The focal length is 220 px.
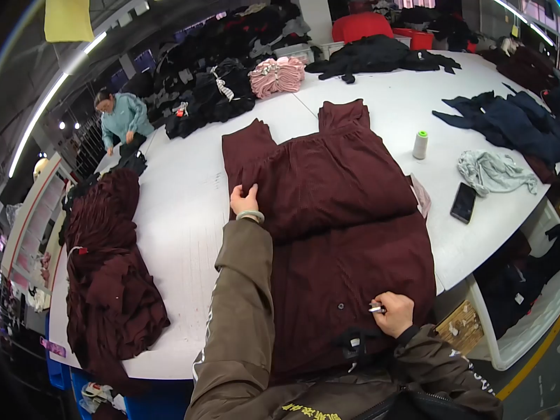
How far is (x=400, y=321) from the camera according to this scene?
0.36 meters

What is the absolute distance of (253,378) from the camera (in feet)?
0.70

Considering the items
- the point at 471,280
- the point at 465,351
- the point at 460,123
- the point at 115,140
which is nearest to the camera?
the point at 465,351

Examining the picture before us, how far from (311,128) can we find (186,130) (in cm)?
97.0

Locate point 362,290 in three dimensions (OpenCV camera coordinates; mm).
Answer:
(188, 188, 449)

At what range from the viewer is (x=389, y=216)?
1.705ft

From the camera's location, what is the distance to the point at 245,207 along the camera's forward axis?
1.766 ft

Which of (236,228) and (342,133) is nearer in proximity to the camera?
(236,228)

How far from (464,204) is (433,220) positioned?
0.438 feet

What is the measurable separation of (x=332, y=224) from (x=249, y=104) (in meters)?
1.14

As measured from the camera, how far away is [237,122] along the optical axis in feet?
4.13

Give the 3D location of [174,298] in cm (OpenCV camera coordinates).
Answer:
(-36.4, 29.6, 62.4)

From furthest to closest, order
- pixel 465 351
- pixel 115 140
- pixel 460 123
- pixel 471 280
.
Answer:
pixel 115 140 → pixel 460 123 → pixel 471 280 → pixel 465 351

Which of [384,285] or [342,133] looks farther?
[342,133]

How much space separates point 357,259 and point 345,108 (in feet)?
2.42

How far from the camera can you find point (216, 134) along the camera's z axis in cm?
125.2

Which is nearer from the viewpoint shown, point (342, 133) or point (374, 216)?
point (374, 216)

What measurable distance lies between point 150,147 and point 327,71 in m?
1.61

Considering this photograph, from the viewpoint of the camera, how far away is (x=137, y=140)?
1.83 meters

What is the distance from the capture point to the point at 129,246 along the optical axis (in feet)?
2.54

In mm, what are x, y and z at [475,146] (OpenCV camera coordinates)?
(825, -277, 604)

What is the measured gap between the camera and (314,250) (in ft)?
1.79

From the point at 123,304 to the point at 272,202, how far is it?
0.63 m
